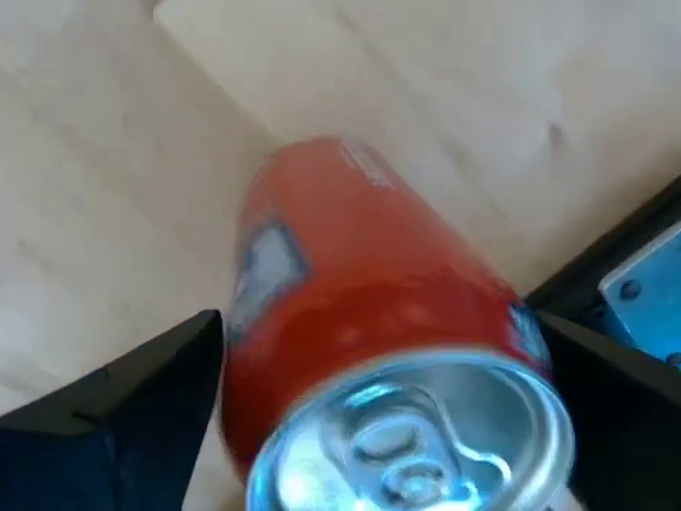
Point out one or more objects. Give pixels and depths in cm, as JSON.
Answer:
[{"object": "red-orange can", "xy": [363, 312], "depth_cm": 7.4}]

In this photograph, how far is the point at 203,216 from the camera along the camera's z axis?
0.178 m

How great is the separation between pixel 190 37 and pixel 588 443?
0.159m

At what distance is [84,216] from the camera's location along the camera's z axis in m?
0.172

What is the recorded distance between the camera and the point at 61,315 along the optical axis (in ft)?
0.612

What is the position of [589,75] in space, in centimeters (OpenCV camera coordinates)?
(9.4, -6.8, 17.5)

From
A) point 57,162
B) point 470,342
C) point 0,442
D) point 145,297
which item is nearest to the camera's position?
point 0,442

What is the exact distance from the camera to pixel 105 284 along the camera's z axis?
0.184 metres

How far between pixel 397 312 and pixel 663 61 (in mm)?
174

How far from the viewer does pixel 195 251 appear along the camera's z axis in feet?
0.600

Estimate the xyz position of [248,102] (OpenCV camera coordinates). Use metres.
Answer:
(-0.033, -0.054, 0.164)

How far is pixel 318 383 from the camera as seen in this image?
70mm

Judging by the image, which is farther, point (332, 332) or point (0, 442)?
point (332, 332)

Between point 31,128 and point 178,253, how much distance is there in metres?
0.066

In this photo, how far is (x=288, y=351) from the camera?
0.075 m

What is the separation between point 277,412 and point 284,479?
1.4 centimetres

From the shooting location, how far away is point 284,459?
7.5 centimetres

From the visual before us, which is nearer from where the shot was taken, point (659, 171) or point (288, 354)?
point (288, 354)
